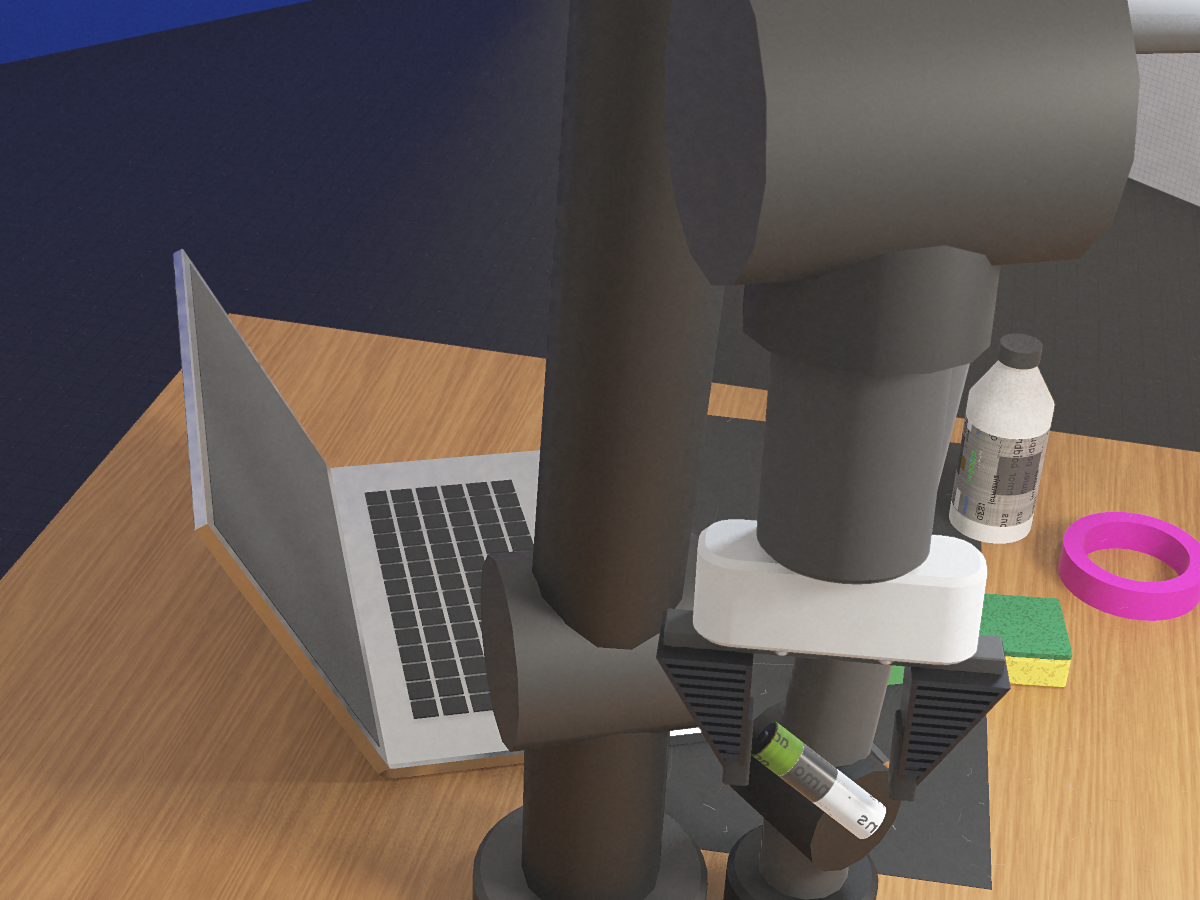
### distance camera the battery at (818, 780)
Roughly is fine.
0.6 meters

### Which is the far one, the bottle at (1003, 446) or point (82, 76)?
Point (82, 76)

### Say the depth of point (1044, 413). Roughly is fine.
1.4 meters

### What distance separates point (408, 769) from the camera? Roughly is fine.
1.2 meters

